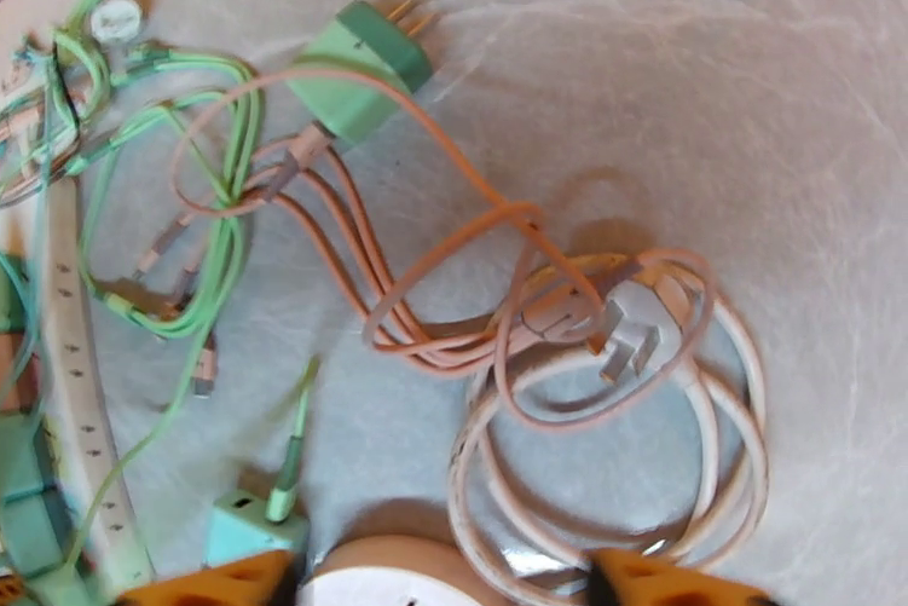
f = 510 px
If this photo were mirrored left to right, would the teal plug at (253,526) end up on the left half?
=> No.
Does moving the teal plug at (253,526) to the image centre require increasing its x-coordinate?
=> Yes.
